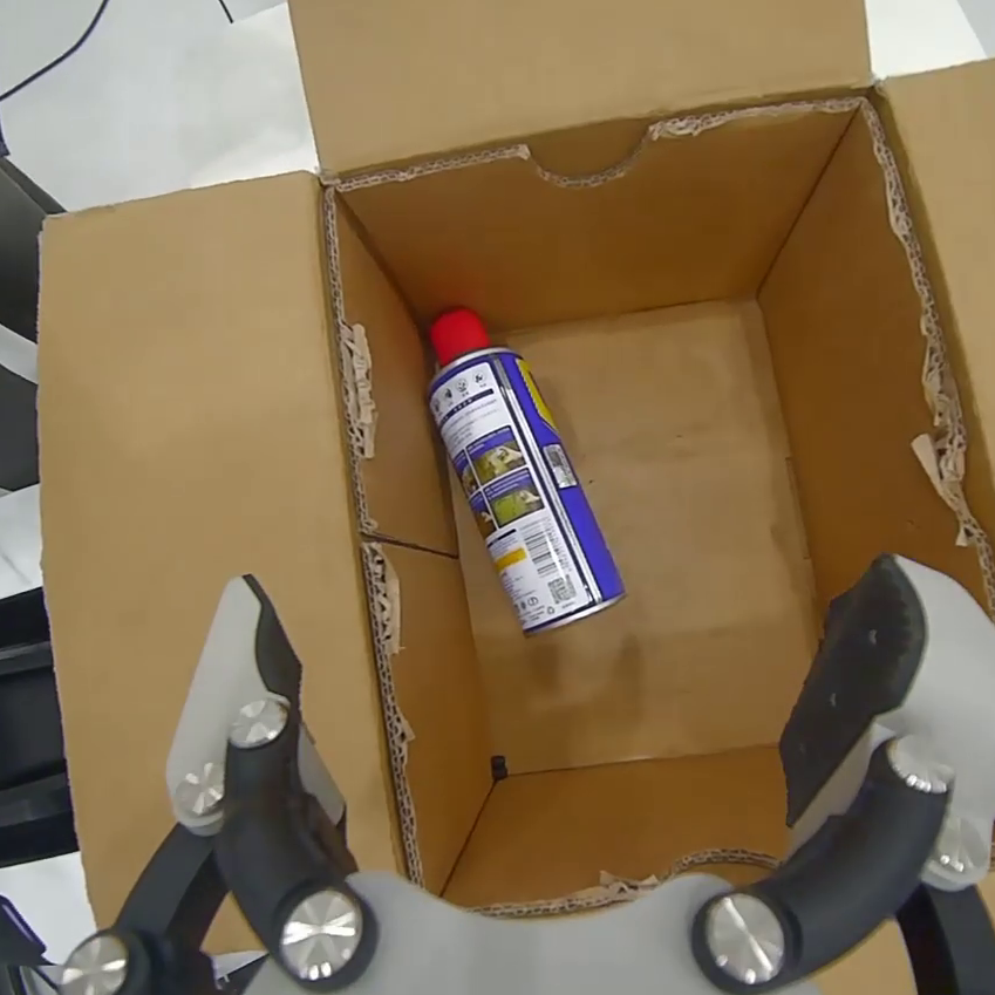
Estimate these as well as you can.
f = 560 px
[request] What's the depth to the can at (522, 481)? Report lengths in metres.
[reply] about 0.298 m
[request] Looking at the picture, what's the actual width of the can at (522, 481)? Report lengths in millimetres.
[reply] about 61 mm
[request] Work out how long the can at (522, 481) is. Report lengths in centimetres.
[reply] about 19.6 cm
